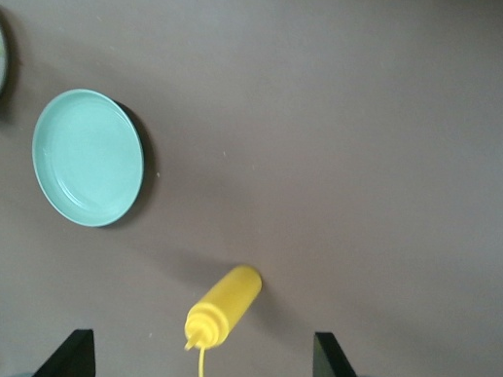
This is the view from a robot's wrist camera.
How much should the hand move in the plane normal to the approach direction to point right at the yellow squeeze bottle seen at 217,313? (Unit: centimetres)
0.2cm left, then 7.8cm down
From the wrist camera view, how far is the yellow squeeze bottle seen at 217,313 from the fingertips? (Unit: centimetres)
roughly 22.8cm
